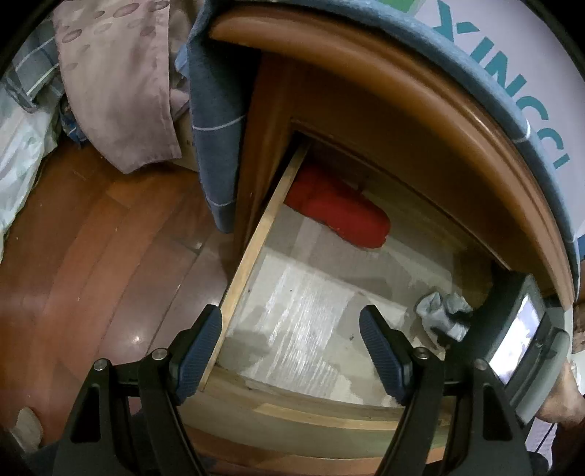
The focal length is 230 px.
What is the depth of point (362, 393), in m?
0.228
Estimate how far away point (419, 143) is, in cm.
11.1
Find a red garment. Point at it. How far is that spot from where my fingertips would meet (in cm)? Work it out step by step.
Where the fingertips would meet: pixel (290, 308), depth ≈ 13.1 cm
Red garment: pixel (317, 194), depth ≈ 25.0 cm
Forward = object depth − fingertip depth = 25.0 − 13.1 = 11.9 cm
Right of the fingertips ≈ 3.1 cm
Down from the fingertips ≈ -9.7 cm
Total distance = √(forward² + right² + down²) = √(11.9² + 3.1² + (-9.7)²) = 15.7 cm
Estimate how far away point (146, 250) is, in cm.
45.5
